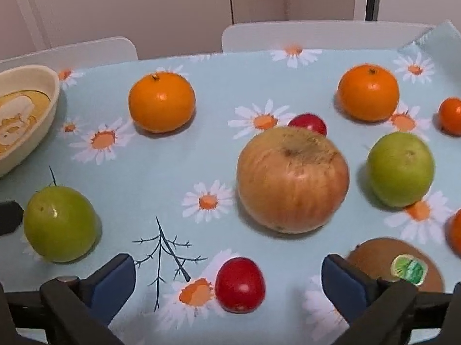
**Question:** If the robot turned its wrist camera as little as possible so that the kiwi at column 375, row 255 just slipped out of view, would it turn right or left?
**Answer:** left

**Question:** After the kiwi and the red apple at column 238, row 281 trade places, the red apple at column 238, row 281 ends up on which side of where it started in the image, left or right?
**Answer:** right

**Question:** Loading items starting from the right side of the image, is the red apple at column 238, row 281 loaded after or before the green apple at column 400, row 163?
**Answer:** after

